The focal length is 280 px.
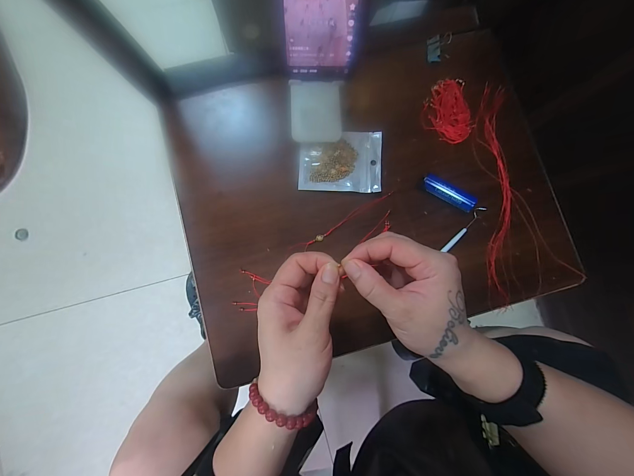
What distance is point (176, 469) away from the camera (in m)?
0.248

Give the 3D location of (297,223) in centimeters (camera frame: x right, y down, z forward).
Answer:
(-2.5, -1.8, 35.5)

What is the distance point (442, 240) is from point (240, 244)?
0.260 meters

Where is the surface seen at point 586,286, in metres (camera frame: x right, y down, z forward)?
(0.558, 0.100, 0.570)

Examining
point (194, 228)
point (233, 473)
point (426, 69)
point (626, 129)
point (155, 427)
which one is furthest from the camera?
point (626, 129)

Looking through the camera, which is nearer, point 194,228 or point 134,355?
point 194,228

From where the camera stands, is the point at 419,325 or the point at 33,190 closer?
the point at 419,325

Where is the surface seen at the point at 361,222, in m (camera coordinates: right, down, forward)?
(0.057, -0.020, 0.353)

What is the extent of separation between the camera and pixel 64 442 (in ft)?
2.251

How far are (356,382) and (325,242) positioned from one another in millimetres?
545

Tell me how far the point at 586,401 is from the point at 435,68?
0.408 metres

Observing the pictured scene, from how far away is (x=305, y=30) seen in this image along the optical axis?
11.15 inches

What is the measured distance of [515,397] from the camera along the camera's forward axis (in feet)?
0.707

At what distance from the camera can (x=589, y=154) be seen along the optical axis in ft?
1.768

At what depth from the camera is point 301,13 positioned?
0.273 metres

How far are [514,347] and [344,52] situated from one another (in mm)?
381

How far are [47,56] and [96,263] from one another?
53.1cm

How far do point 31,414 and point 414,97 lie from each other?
111.2 cm

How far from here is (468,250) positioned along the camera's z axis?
355 mm

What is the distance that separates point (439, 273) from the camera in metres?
0.207

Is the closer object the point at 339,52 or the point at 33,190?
the point at 339,52

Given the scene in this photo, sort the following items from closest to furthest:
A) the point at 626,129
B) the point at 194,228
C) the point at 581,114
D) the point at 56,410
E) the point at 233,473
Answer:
the point at 233,473, the point at 194,228, the point at 626,129, the point at 581,114, the point at 56,410

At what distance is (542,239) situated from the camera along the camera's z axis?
1.180ft
